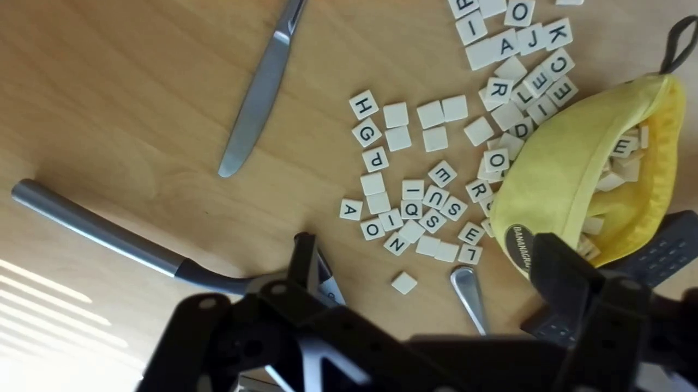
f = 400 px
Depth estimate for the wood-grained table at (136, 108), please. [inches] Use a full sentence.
Measured from the camera, the wood-grained table at (136, 108) is 13.4 in away.
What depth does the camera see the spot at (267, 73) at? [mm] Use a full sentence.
The spot at (267, 73) is at a depth of 319 mm.
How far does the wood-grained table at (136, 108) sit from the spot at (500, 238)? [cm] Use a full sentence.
Measured in 3D, the distance from the spot at (500, 238) to the wood-grained table at (136, 108) is 33.1 cm.
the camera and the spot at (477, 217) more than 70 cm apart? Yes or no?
no
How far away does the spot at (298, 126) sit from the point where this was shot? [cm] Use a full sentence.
From where the picture was taken, the spot at (298, 126) is about 33.6 cm away.
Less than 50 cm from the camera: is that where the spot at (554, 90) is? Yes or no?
yes
